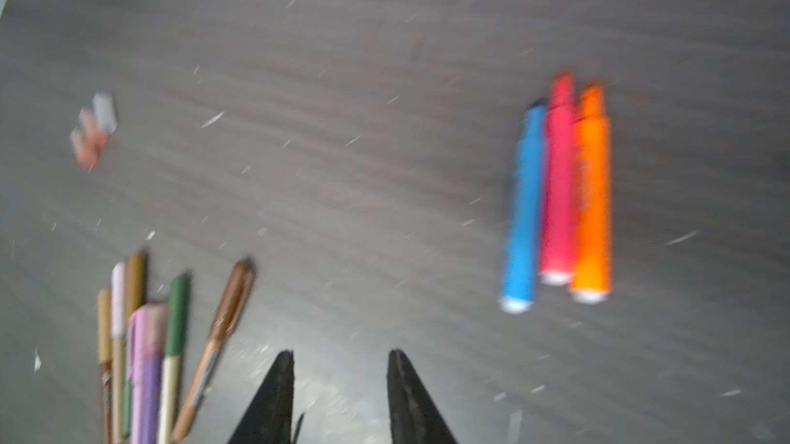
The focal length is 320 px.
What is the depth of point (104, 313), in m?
0.299
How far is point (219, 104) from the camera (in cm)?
31.4
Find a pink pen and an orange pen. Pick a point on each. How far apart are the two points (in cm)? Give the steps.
Pink pen: pixel (558, 237), depth ≈ 18.8 cm
Orange pen: pixel (590, 287), depth ≈ 17.8 cm
Gap across the image ≈ 2.7 cm
Depth gap = 18.8 − 17.8 = 1.0 cm
Total distance = √(gap across the image² + depth gap²) = √(2.7² + 1.0²) = 2.9 cm
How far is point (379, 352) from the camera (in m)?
0.223
